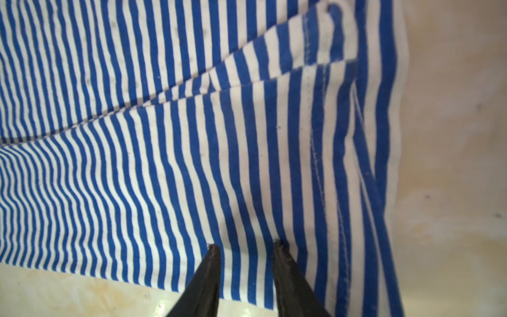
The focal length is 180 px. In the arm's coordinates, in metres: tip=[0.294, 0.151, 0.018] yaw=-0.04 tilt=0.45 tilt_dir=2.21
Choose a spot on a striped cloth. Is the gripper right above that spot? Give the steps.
Striped cloth: at (198, 123)
Where the gripper would land: (249, 242)
Gap right in the image ~ -0.028 m
Gap up in the image ~ 0.063 m
Image right, in the arm's axes = (cos(yaw), sin(yaw)) = (cos(-0.04), sin(-0.04)) = (0.999, -0.040)
Image up, in the arm's axes = (-sin(yaw), cos(yaw)) = (0.040, 0.999)
Move = gap right * image right + gap up * image up = -0.028 * (0.999, -0.040) + 0.063 * (0.040, 0.999) = (-0.025, 0.064) m
New position = tip + move = (0.294, 0.151) + (-0.025, 0.064) = (0.269, 0.215) m
Length of the move = sqrt((-0.025)**2 + 0.064**2) = 0.069 m
Lined up (within 0.02 m)? 0.069 >= 0.02, so no
